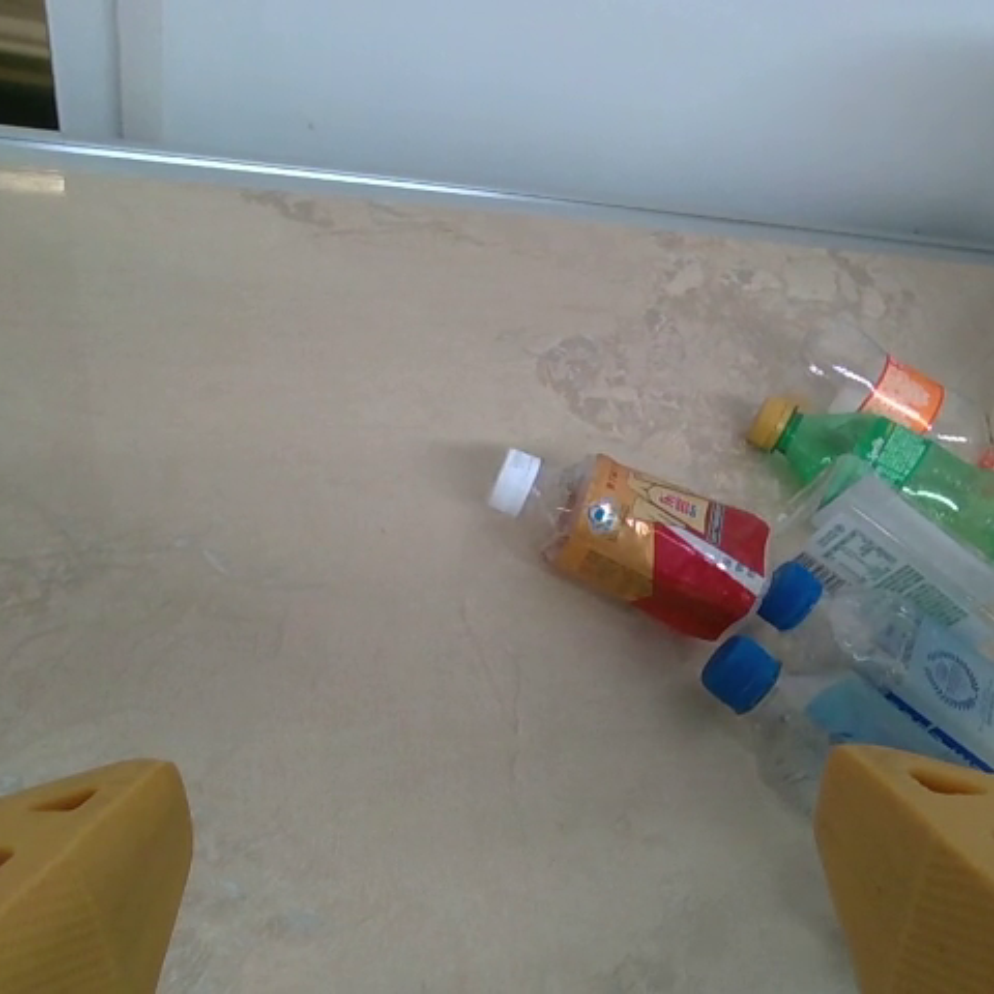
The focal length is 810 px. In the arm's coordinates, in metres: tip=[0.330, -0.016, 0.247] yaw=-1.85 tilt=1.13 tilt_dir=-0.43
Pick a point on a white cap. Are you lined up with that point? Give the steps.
White cap: pixel (512, 485)
Spot straight below the gripper: (287, 989)
Offset right in the picture ≈ 0.067 m
Offset up in the picture ≈ 0.198 m
Picture right, in the arm's axes = (cos(yaw), sin(yaw)) = (cos(-1.85), sin(-1.85)) = (-0.276, -0.961)
Picture up, in the arm's axes = (-sin(yaw), cos(yaw)) = (0.961, -0.276)
Move = offset right × picture right + offset up × picture up = 0.067 × (-0.276, -0.961) + 0.198 × (0.961, -0.276) = (0.172, -0.119) m
New position = tip + move = (0.330, -0.016) + (0.172, -0.119) = (0.502, -0.135) m
Length of the move = √(0.172² + (-0.119)²) = 0.209 m
Lined up (within 0.02 m)? 0.209 ≥ 0.02, so no
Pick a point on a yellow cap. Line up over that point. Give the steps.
Yellow cap: pixel (771, 423)
Spot straight below the gripper: (287, 989)
Offset right in the picture ≈ 0.232 m
Offset up in the picture ≈ 0.292 m
Picture right, in the arm's axes = (cos(yaw), sin(yaw)) = (cos(-1.85), sin(-1.85)) = (-0.276, -0.961)
Picture up, in the arm's axes = (-sin(yaw), cos(yaw)) = (0.961, -0.276)
Move = offset right × picture right + offset up × picture up = 0.232 × (-0.276, -0.961) + 0.292 × (0.961, -0.276) = (0.217, -0.304) m
New position = tip + move = (0.330, -0.016) + (0.217, -0.304) = (0.547, -0.320) m
Length of the move = √(0.217² + (-0.304)²) = 0.374 m
Lined up to begin with (within 0.02 m)? 0.374 ≥ 0.02, so no
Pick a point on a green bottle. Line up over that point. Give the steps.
Green bottle: pixel (959, 495)
Spot straight below the gripper: (287, 989)
Offset right in the picture ≈ 0.322 m
Offset up in the picture ≈ 0.239 m
Picture right, in the arm's axes = (cos(yaw), sin(yaw)) = (cos(-1.85), sin(-1.85)) = (-0.276, -0.961)
Picture up, in the arm's axes = (-sin(yaw), cos(yaw)) = (0.961, -0.276)
Move = offset right × picture right + offset up × picture up = 0.322 × (-0.276, -0.961) + 0.239 × (0.961, -0.276) = (0.141, -0.375) m
New position = tip + move = (0.330, -0.016) + (0.141, -0.375) = (0.471, -0.391) m
Length of the move = √(0.141² + (-0.375)²) = 0.401 m
Lined up to begin with (within 0.02 m)? 0.401 ≥ 0.02, so no
